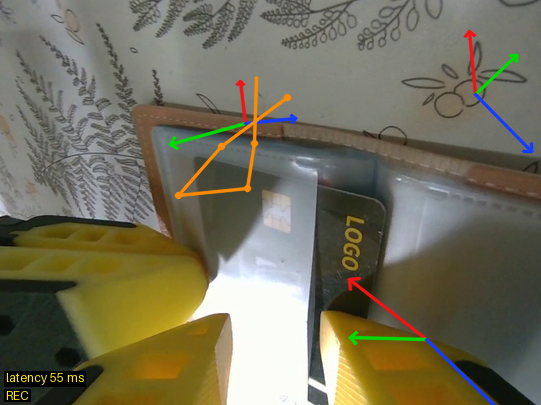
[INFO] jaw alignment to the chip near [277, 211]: 0.000 m left, then 0.030 m up
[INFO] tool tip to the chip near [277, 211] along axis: 0.014 m
